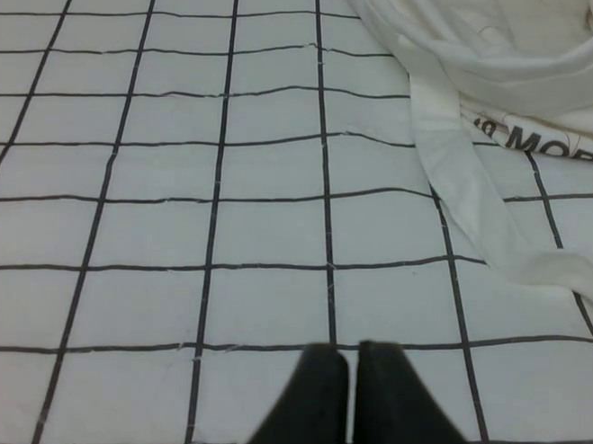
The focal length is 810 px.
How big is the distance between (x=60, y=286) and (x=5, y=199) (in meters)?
0.058

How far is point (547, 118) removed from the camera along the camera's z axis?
1.178ft

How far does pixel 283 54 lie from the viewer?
1.398 ft

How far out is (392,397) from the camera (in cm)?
9.6

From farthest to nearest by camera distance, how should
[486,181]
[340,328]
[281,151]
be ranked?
[281,151], [486,181], [340,328]

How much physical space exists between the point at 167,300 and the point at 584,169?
19.2 centimetres

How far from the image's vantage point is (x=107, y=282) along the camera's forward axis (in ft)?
1.024

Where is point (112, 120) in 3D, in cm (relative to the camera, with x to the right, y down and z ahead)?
(-8.6, -4.8, 38.5)

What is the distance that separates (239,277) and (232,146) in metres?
0.081

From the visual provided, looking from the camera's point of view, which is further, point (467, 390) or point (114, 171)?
point (114, 171)

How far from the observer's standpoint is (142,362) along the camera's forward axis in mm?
285

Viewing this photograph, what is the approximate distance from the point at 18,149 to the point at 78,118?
3.2 cm

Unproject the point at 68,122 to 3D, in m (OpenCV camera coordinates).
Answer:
(-0.106, -0.046, 0.384)

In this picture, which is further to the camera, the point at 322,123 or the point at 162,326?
the point at 322,123

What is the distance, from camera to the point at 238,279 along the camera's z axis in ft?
1.025

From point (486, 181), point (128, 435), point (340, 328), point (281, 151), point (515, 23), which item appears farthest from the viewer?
point (515, 23)

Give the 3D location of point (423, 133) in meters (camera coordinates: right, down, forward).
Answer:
(0.059, -0.041, 0.371)

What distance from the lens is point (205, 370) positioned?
283mm

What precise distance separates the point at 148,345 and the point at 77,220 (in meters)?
0.073

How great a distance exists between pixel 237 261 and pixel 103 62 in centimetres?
16.0

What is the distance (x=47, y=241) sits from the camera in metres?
0.328

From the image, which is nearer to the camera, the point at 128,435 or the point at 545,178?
the point at 128,435

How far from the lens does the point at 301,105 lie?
1.290 ft
